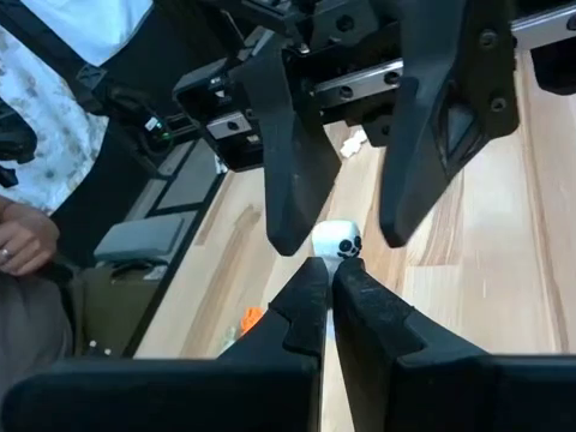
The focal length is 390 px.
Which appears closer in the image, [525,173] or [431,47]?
[431,47]

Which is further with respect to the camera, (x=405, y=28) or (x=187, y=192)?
(x=187, y=192)

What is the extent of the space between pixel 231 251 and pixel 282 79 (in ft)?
1.03

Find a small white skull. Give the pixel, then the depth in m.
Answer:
[336, 241], 0.109 m

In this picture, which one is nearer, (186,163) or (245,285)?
(245,285)

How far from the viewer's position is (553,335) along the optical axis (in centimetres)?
22.9

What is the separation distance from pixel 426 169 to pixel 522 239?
8.50 inches

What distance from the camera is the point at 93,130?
7.738 ft

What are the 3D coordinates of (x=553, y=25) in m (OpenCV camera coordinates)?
(0.087, -0.062, 0.123)

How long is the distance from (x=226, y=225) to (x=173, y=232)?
41.7 cm

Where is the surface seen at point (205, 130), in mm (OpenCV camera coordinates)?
(-40, -42, 194)

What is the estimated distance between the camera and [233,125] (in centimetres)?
19.0

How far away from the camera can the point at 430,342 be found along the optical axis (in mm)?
62

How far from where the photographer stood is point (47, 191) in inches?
81.03

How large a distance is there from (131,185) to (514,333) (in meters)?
2.74

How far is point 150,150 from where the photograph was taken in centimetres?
75.2

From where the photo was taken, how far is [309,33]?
6.36 inches

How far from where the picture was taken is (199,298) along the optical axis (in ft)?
1.37
